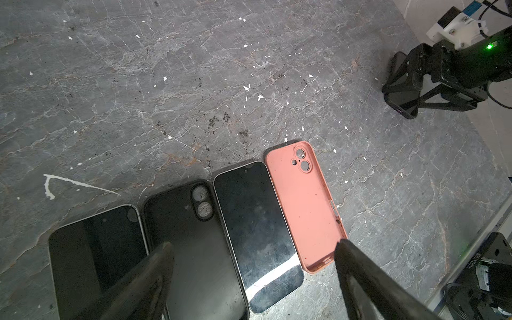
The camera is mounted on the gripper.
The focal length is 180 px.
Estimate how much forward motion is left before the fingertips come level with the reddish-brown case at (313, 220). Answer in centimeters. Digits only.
11.6

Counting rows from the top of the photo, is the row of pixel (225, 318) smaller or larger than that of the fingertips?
larger

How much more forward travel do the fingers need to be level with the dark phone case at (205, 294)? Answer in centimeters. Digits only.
4.2

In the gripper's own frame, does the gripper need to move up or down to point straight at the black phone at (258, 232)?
down

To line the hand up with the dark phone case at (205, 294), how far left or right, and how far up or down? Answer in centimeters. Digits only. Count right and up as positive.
(-5.2, -11.8)

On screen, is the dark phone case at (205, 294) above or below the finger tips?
below

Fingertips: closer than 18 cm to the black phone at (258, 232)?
yes

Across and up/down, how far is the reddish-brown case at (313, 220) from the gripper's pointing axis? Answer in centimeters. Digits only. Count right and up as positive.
(7.9, -9.8)

